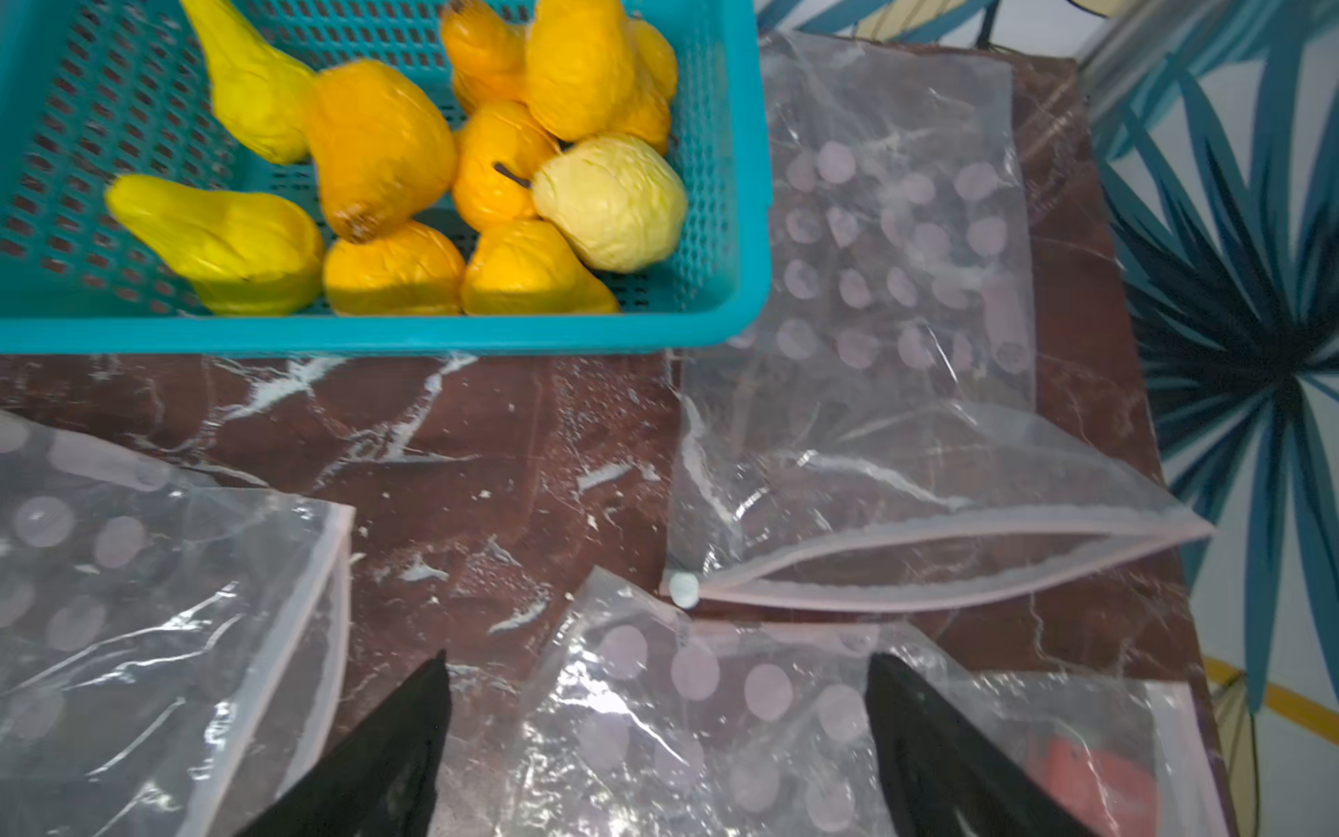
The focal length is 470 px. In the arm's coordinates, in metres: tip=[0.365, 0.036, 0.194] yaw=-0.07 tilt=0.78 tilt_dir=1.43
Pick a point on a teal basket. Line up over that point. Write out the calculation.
Teal basket: at (104, 79)
Spot straight below the gripper: (636, 612)
Gap right in the picture ≈ -0.292 m
Gap up in the picture ≈ 0.250 m
Picture right, in the arm's axes = (cos(yaw), sin(yaw)) = (cos(-0.07), sin(-0.07)) = (0.998, -0.070)
Picture up, in the arm's axes = (-sin(yaw), cos(yaw)) = (0.070, 0.998)
Move = gap right × picture right + gap up × picture up = -0.292 × (0.998, -0.070) + 0.250 × (0.070, 0.998) = (-0.274, 0.270) m
Goal = tip + move = (0.365, 0.036) + (-0.274, 0.270) = (0.091, 0.306) m
Distance to move = √((-0.274)² + 0.270²) = 0.385 m
Lined up to begin with (within 0.02 m)? 0.385 ≥ 0.02, so no
